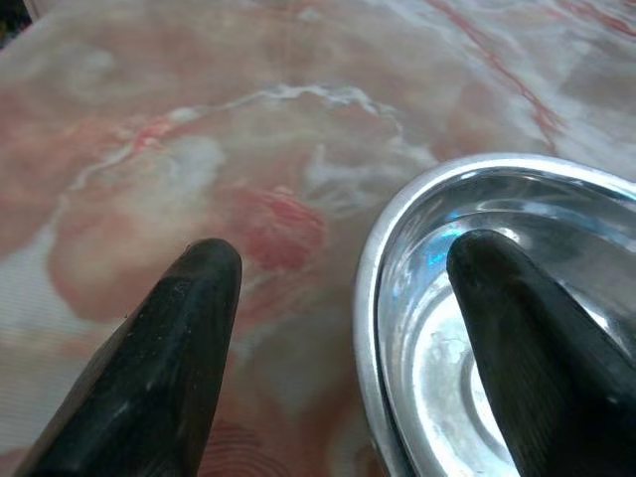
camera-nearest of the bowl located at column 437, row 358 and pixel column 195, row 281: Pixel column 195, row 281.
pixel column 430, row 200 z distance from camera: 12.8 cm.
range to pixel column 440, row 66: 27.2 cm.
